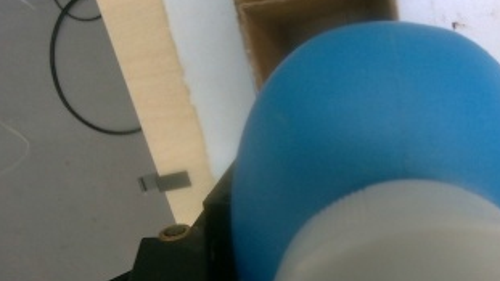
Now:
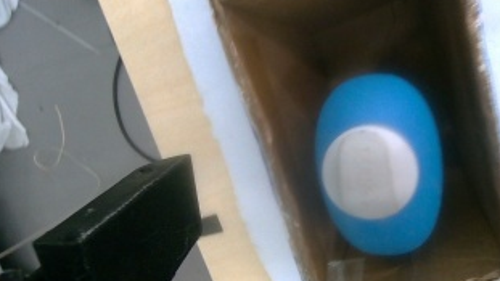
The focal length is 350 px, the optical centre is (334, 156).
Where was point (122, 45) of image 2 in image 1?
[108, 15]
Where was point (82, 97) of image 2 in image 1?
[10, 53]
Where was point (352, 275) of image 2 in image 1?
hidden
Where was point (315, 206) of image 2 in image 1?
hidden
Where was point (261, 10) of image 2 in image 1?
[262, 13]
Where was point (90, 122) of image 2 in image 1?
[19, 82]
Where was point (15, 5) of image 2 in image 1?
out of view
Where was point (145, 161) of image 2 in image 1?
[84, 127]
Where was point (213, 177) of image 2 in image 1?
[186, 138]
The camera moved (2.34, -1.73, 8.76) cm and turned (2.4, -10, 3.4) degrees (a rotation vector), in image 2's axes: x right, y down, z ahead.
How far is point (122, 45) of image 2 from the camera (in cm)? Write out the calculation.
In image 1: (108, 15)
Lens distortion: small
With the camera's turn undone = (108, 15) rotated by (-2.4, 10, -3.4) degrees = (182, 54)
Shift in x = 182 - 122 = 60 px
Pixels from centre = 182 - 334 = -152 px
Depth = (focal length * move right - pixels from centre * move ahead) / shift = (350 * 2.34 - (-152) * 8.76) / 60 = (819 - (-1331.52)) / 60 = 2150.52 / 60 = 35.8 cm
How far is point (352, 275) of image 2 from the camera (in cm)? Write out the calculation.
In image 1: hidden, so can't triangulate
Estimated depth: about 17.9 cm
